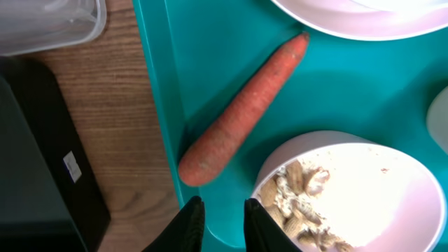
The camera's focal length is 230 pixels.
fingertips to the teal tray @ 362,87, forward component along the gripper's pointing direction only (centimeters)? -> 8.1 centimeters
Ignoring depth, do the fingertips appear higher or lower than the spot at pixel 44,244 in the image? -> Higher
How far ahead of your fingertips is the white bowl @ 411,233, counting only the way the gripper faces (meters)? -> 0.030 meters
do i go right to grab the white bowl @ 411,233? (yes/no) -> Yes
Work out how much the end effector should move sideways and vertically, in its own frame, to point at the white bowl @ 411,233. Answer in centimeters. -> Right 12.1 centimeters, down 5.3 centimeters
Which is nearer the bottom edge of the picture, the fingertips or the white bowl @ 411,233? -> The white bowl @ 411,233
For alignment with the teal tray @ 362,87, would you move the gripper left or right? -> Right
